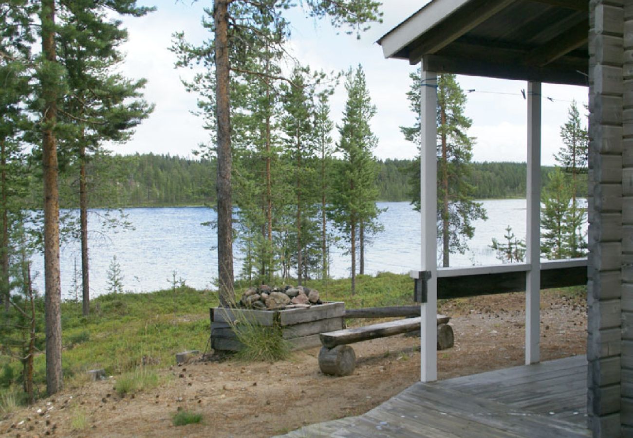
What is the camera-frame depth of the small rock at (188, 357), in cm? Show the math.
Edge pixels: (175, 359), (200, 353)
Physical size across the view ≈ 39.0 cm
Size in the image = √((200 − 175)² + (359 − 353)²) = 26 px
Focal length ≈ 570 px
Depth = focal length × physical size ÷ size in the image = 570 × 39.0 ÷ 26 = 855.0 cm
